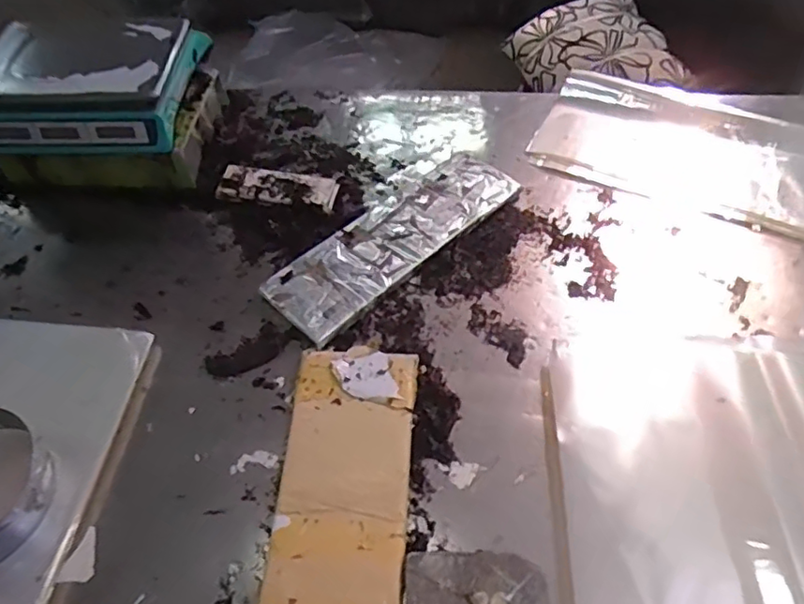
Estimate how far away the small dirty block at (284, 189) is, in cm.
101.2
